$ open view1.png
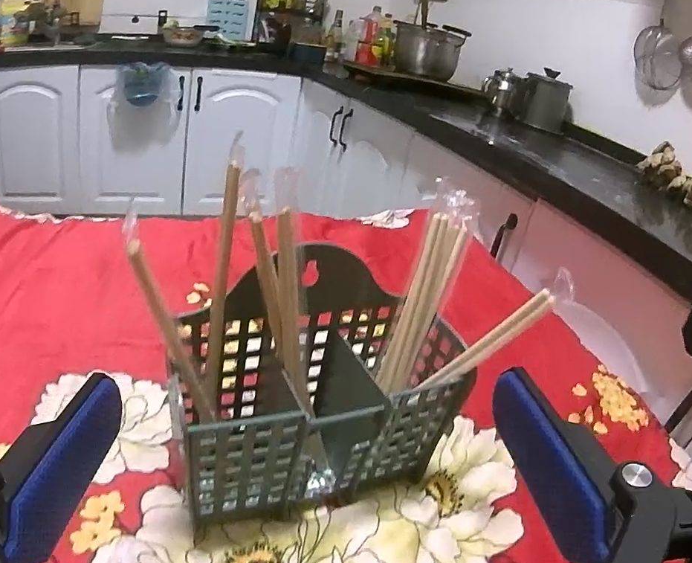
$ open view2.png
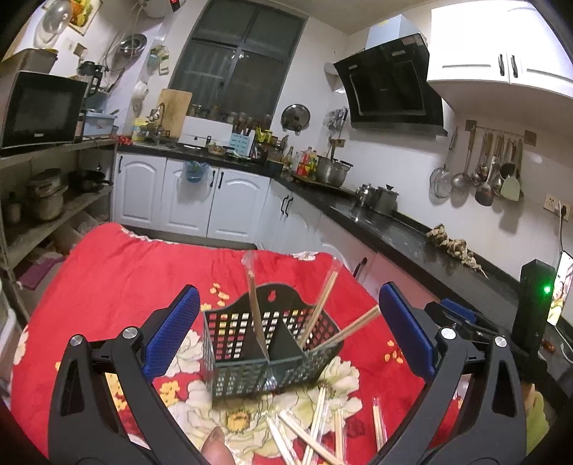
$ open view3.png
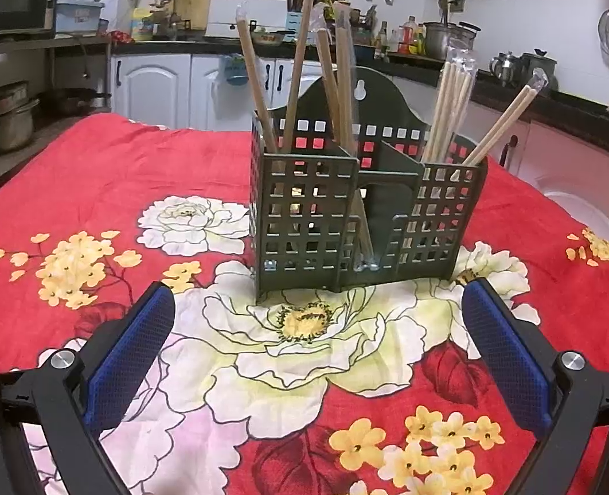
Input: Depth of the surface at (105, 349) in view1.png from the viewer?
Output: ~35.6 cm.
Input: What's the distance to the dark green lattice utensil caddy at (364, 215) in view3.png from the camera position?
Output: ~25.4 cm.
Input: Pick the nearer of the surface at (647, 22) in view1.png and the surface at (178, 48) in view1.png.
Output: The surface at (647, 22) in view1.png.
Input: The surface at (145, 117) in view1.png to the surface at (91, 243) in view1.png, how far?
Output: ~116.5 cm.
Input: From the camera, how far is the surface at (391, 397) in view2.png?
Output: ~27.2 cm.
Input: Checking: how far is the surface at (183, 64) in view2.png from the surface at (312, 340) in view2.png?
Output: ~255.0 cm.
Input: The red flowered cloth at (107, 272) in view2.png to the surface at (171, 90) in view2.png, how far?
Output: ~198.4 cm.
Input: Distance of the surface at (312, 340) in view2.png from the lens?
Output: ~31.6 cm.
